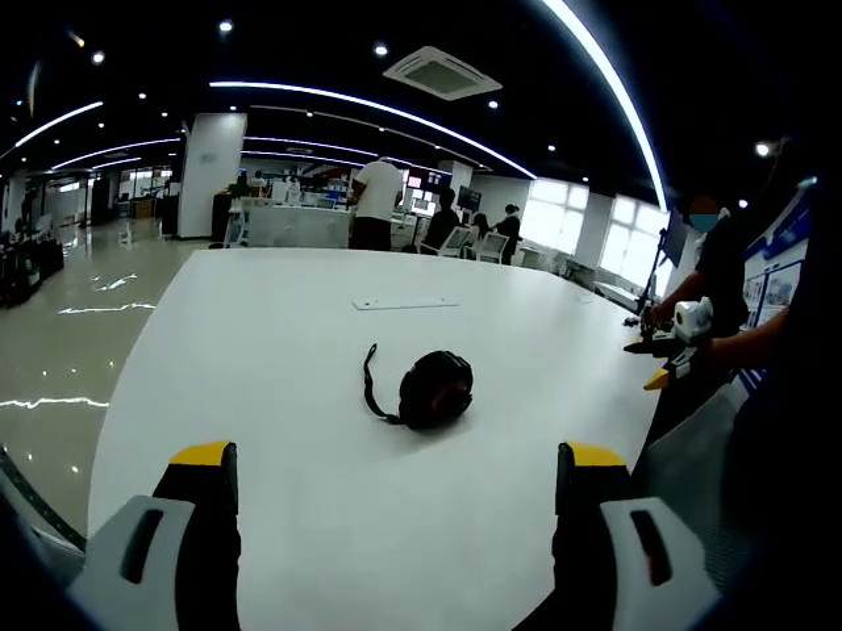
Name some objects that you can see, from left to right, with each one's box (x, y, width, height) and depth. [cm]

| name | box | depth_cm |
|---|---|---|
| black tape measure | [363, 343, 111, 87] | 28.7 |
| computer monitor | [410, 199, 25, 18] | 387.2 |
| white office chair | [420, 226, 50, 32] | 327.7 |
| computer monitor | [457, 185, 25, 27] | 454.8 |
| white office chair | [467, 233, 42, 31] | 392.6 |

